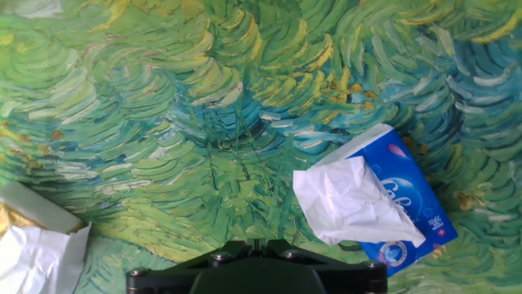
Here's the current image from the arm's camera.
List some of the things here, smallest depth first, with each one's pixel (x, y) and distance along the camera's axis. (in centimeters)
1. white crumpled tissue: [33, 260]; 35.7 cm
2. blue tissue box: [382, 149]; 35.9 cm
3. white crumpled tissue: [345, 199]; 36.0 cm

